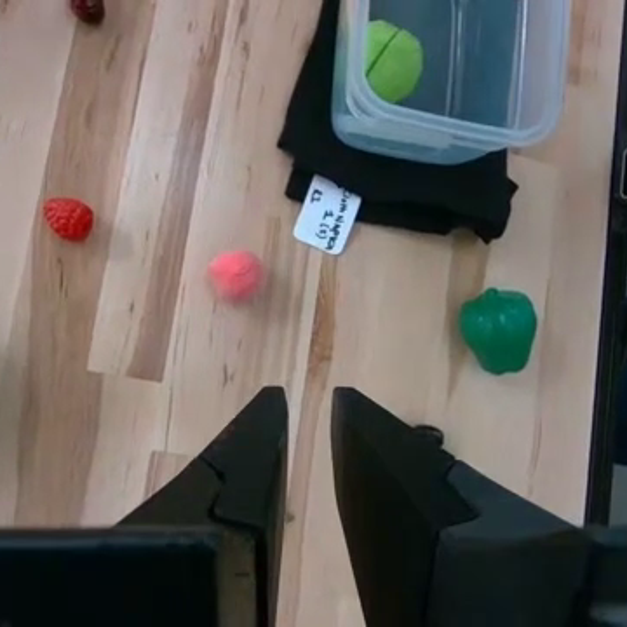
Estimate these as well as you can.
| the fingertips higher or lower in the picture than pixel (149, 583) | higher |
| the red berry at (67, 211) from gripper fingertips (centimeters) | 25 |
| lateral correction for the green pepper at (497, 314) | right |
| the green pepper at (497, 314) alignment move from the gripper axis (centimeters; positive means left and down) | (-13, 6) |
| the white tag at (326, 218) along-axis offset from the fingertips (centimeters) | 27 |
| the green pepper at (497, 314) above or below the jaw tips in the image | above |
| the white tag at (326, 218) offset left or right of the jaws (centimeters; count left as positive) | -3 |
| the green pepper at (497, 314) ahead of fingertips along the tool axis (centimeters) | 24 |
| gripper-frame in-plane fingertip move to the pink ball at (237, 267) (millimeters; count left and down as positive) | (28, 29) |
